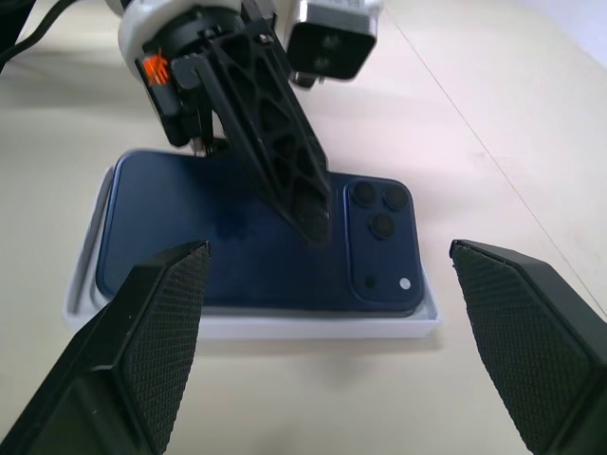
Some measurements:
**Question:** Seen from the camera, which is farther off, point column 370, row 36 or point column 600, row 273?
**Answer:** point column 600, row 273

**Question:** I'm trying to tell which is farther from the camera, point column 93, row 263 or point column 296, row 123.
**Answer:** point column 93, row 263

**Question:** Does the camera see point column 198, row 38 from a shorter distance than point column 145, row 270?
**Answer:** no

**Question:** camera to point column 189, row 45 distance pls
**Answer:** about 5.2 inches

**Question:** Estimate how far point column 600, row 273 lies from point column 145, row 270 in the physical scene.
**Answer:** about 12.1 inches

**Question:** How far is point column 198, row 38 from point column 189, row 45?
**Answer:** about 0.2 inches

